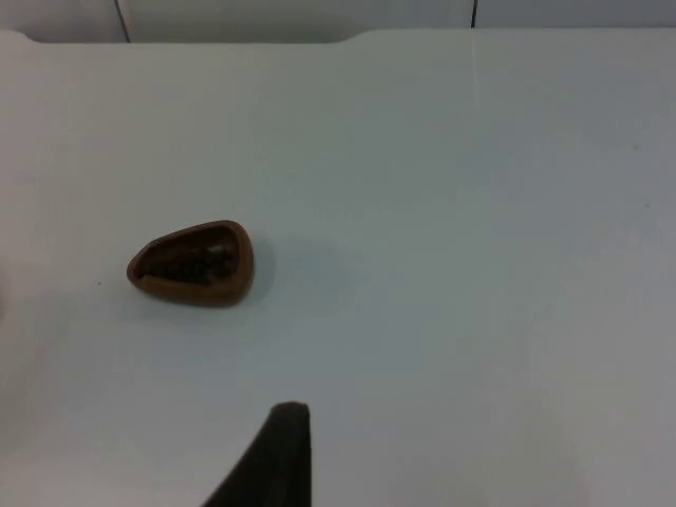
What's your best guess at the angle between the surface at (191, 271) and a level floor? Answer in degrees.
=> 19°
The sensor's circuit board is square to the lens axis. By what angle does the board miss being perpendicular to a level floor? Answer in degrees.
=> 49°
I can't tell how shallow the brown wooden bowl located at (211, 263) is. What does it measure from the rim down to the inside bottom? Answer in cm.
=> 2.1 centimeters
